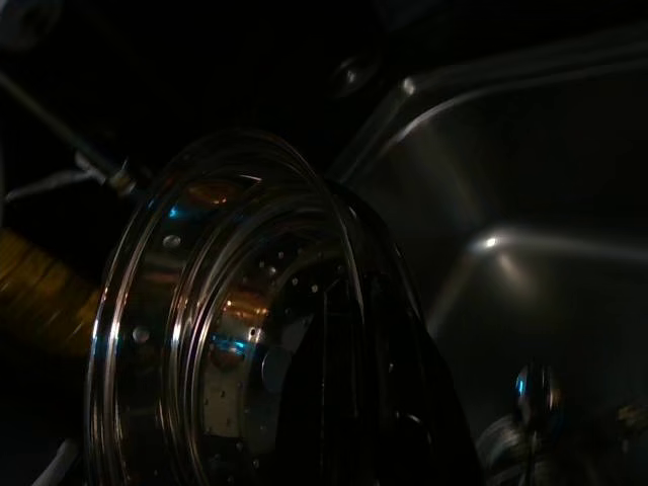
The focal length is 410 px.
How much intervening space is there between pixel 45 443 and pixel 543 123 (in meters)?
0.45

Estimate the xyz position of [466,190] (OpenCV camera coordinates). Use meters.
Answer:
(0.137, -0.049, 0.392)

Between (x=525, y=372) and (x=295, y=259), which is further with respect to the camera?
(x=525, y=372)

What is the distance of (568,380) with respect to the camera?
32.4 cm

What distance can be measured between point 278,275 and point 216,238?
1.34 inches

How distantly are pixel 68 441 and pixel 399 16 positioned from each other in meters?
0.50

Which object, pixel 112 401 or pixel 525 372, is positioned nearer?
pixel 112 401

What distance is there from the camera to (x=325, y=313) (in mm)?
82

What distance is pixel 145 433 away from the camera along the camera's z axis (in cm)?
17.4

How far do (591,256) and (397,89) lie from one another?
0.766 ft

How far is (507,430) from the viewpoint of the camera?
12.88 inches

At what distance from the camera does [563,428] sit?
30.5 centimetres

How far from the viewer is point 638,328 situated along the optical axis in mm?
315

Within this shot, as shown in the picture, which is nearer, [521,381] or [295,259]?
[295,259]

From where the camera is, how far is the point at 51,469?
0.27 metres

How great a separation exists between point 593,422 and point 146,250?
0.33m

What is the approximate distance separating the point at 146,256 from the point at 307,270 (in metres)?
0.08

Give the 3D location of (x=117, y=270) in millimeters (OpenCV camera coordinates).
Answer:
(-98, 14, 189)

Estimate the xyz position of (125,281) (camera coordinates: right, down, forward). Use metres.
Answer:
(-0.095, 0.019, 0.189)

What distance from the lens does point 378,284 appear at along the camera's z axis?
0.09m

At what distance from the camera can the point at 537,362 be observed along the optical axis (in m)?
0.35
